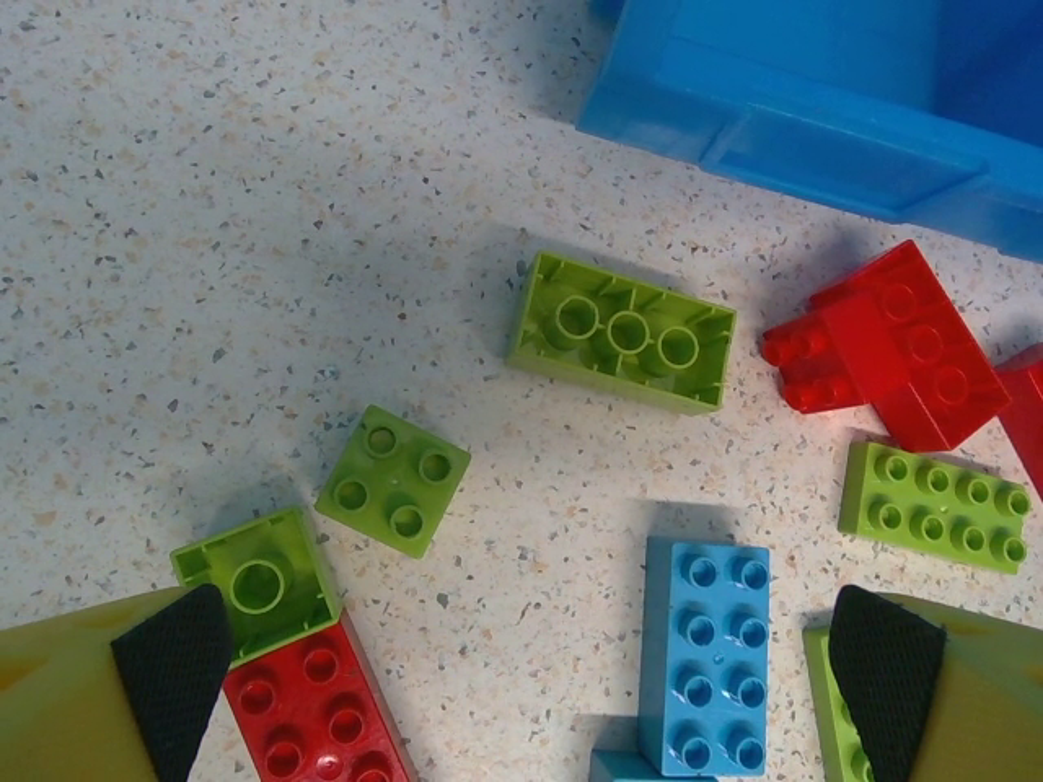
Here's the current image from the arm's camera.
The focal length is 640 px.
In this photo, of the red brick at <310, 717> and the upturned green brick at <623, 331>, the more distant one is the upturned green brick.
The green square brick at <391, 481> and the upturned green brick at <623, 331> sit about 3.2 inches from each other.
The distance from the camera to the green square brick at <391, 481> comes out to 6.6 inches.
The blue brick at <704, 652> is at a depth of 7.1 inches.
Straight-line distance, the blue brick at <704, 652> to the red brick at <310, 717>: 4.2 inches.
